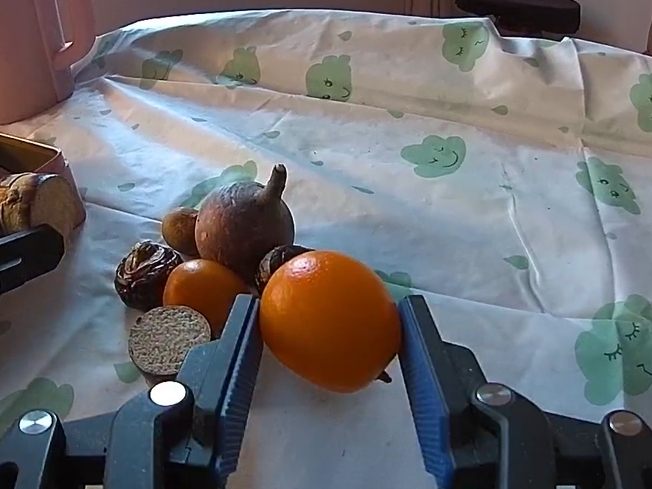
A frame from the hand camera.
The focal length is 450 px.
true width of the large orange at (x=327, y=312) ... 36 millimeters
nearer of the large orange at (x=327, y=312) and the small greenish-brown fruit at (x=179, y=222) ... The large orange
